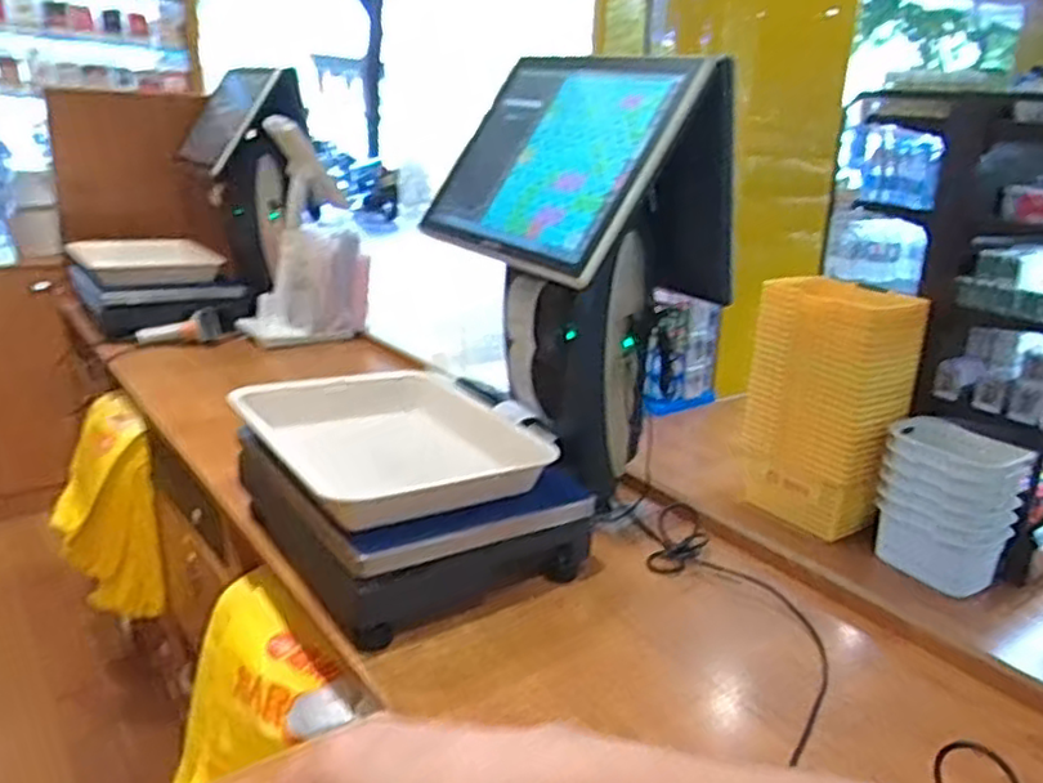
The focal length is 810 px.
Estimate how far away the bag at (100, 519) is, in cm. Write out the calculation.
Opposite edges: (97, 397), (123, 619)
True size: about 39.5 cm
Size in pixels = sqrt((123 - 97)^2 + (619 - 397)^2) = 224 px
Depth = focal length * true size / size in pixels = 810 * 39.5 / 224 = 142.8 cm
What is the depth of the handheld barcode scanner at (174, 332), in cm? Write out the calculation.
Opposite edges: (137, 343), (219, 315)
True size: about 17.3 cm
Size in pixels = sqrt((219 - 137)^2 + (343 - 315)^2) = 87 px
Depth = focal length * true size / size in pixels = 810 * 17.3 / 87 = 161.1 cm
